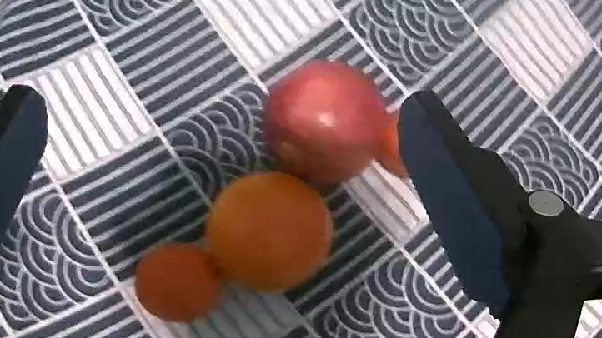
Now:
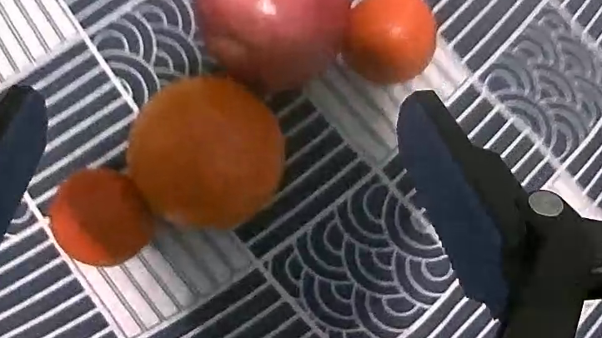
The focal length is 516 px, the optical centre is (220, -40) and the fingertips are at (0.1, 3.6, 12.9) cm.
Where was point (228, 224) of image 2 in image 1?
[281, 288]
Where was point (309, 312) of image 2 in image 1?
out of view
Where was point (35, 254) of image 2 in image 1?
[111, 313]
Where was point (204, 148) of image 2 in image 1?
[270, 228]
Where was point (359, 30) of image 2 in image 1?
[389, 134]
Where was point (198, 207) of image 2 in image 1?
[257, 274]
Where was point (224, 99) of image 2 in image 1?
[286, 189]
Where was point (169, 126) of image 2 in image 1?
[243, 211]
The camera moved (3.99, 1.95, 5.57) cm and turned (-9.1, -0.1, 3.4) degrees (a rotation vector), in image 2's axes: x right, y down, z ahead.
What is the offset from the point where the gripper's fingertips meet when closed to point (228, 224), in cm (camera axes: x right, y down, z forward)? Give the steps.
Match in image 1: (281, 288)
Lens distortion: too large to triangulate
Estimated depth ~ 18.9 cm
Right of the camera ~ 0.4 cm
Down from the camera ~ 10.7 cm
From the fingertips = (right, down, depth) - fingertips = (0.4, 10.7, 18.9) - (0.1, 3.6, 12.9) = (0.3, 7.1, 6.0) cm
Is that point where the fingertips would close? no
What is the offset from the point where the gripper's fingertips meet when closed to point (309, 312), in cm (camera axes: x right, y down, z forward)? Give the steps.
Match in image 1: out of view, so can't triangulate
Estimated depth ~ 19.2 cm
Right of the camera ~ 4.1 cm
Down from the camera ~ 16.0 cm
From the fingertips = (right, down, depth) - fingertips = (4.1, 16.0, 19.2) - (0.1, 3.6, 12.9) = (4.0, 12.4, 6.3) cm
Is that point where the fingertips would close? no
